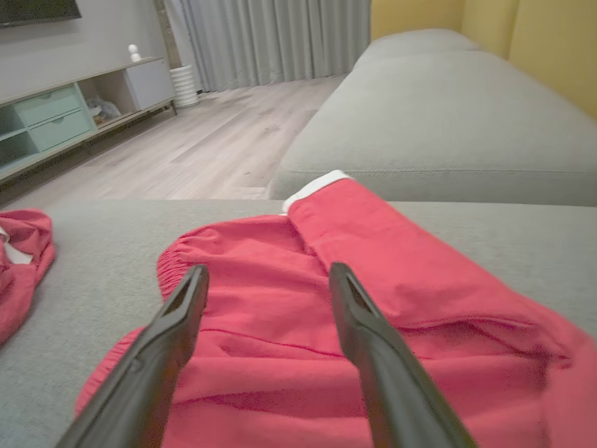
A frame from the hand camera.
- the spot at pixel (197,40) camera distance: 345 cm
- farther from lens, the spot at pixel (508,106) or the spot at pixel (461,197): The spot at pixel (508,106)
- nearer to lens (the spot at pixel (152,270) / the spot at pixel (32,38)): The spot at pixel (152,270)
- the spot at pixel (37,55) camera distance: 193 cm
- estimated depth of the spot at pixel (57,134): 177 cm
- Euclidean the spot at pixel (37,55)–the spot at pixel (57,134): 67 cm
